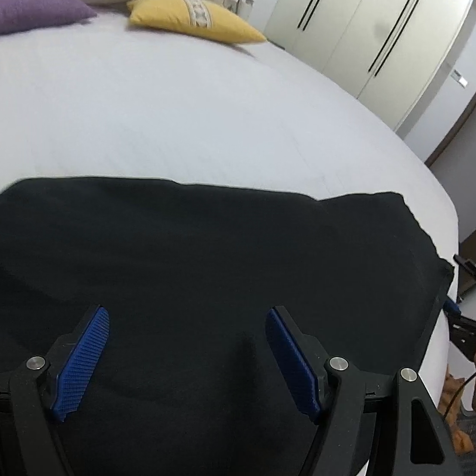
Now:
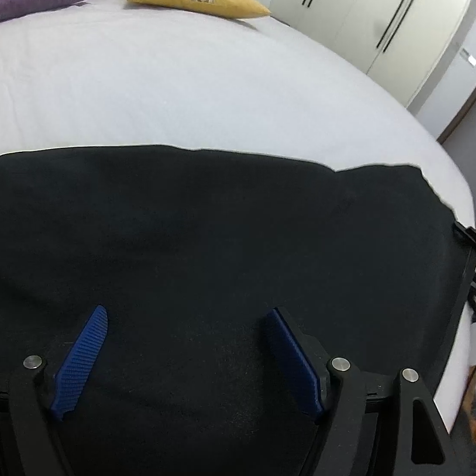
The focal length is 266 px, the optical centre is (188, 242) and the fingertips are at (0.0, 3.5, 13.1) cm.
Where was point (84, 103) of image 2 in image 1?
[92, 130]
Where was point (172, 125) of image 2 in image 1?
[171, 155]
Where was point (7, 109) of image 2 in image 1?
[19, 128]
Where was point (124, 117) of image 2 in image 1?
[128, 145]
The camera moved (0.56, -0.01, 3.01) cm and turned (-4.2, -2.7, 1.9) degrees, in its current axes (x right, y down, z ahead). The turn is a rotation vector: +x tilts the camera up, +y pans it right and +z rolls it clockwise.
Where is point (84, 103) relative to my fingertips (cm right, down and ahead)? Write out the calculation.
Match in image 1: (92, 130)
Lens distortion: too large to triangulate
Estimated depth ≈ 22.5 cm
Right of the camera ≈ -10.3 cm
Down from the camera ≈ -13.9 cm
From the fingertips = (right, down, depth) - fingertips = (-10.3, -13.9, 22.5) - (0.0, 3.5, 13.1) = (-10.3, -17.4, 9.4) cm
Would the fingertips close on that exact spot? no
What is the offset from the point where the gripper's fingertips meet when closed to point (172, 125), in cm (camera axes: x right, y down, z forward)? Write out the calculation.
Match in image 1: (171, 155)
Lens distortion: too large to triangulate
Estimated depth ≈ 23.2 cm
Right of the camera ≈ -1.5 cm
Down from the camera ≈ -11.0 cm
From the fingertips = (right, down, depth) - fingertips = (-1.5, -11.0, 23.2) - (0.0, 3.5, 13.1) = (-1.5, -14.5, 10.1) cm
Would the fingertips close on that exact spot? no
